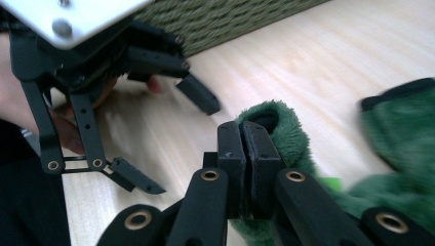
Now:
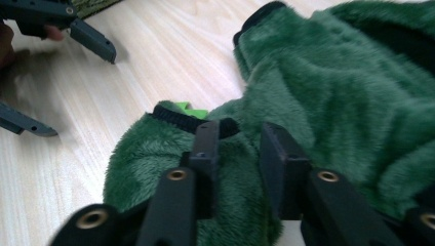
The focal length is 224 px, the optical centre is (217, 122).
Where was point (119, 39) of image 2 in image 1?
[213, 89]
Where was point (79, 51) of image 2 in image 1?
[170, 97]
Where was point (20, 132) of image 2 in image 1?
[131, 190]
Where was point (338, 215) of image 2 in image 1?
on the gripper
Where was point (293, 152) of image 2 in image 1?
on the gripper
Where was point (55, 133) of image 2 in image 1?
[161, 191]
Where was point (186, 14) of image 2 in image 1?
[282, 71]
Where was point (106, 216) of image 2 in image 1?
on the gripper
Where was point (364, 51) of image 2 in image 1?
out of view
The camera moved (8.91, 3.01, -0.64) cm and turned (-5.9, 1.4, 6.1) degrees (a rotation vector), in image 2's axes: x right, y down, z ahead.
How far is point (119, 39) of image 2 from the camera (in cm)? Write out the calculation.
Match in image 1: (213, 89)
Lens distortion: small
Corrected for the turn = (213, 89) rotated by (5.9, -1.4, -6.1) degrees = (203, 66)
Parallax in x = 203 - 119 = 84 px
Pixels from centre = 203 - 217 = -14 px
Depth = (focal length * move right - pixels from centre * move ahead) / parallax = (224 * 8.91 - (-14) * (-0.64)) / 84 = (1995.84 - 8.96) / 84 = 1986.88 / 84 = 23.7 cm
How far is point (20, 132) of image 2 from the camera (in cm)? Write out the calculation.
Match in image 1: (131, 190)
Lens distortion: small
Corrected for the turn = (131, 190) rotated by (5.9, -1.4, -6.1) degrees = (134, 175)
Parallax in x = 134 - 20 = 114 px
Pixels from centre = 134 - 217 = -83 px
Depth = (focal length * move right - pixels from centre * move ahead) / parallax = (224 * 8.91 - (-83) * (-0.64)) / 114 = (1995.84 - 53.12) / 114 = 1942.72 / 114 = 17.0 cm
